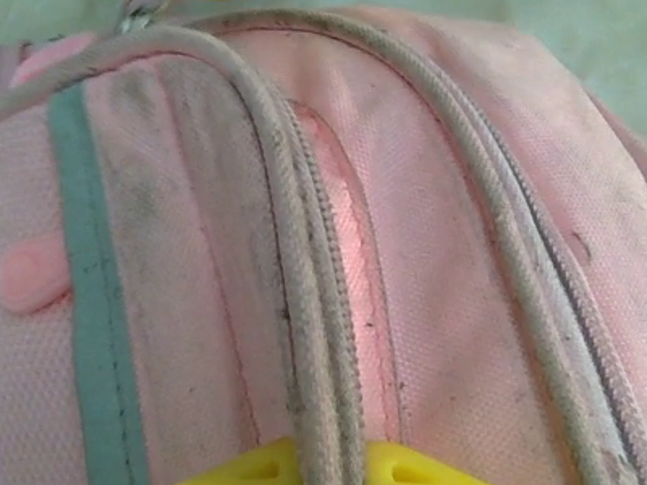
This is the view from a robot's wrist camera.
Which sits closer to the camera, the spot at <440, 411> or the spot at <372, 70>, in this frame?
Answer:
It looks like the spot at <440, 411> is nearer.
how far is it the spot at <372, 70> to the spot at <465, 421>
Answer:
The distance is about 7 centimeters.
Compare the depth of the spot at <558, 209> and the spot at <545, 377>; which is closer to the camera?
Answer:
It looks like the spot at <545, 377> is nearer.
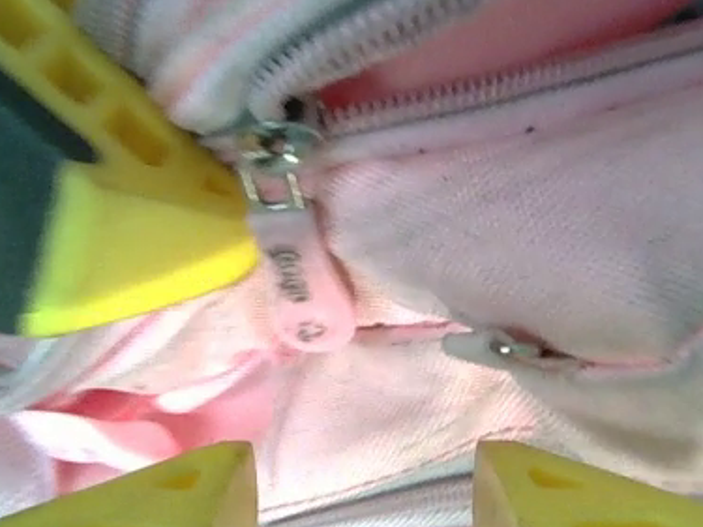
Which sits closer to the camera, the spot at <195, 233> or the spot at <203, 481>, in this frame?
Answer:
It looks like the spot at <203, 481> is nearer.
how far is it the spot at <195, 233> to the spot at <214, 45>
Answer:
The distance is about 3 centimeters.
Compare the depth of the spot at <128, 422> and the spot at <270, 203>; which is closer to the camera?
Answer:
It looks like the spot at <270, 203> is nearer.
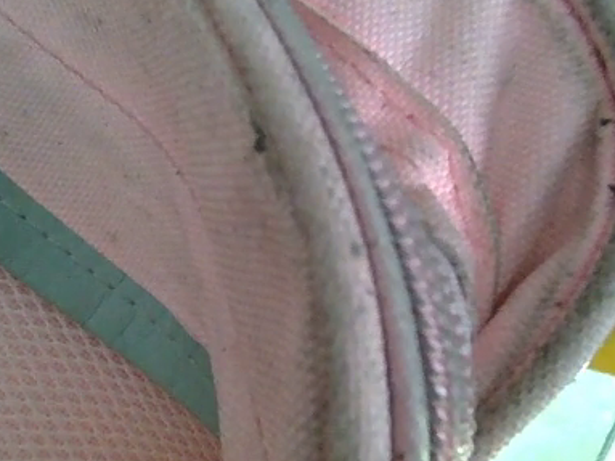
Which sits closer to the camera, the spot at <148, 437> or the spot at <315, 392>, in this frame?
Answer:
It looks like the spot at <315, 392> is nearer.
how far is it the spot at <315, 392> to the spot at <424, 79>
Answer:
The distance is about 4 centimeters.
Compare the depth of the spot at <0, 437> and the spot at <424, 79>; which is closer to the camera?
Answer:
It looks like the spot at <424, 79> is nearer.
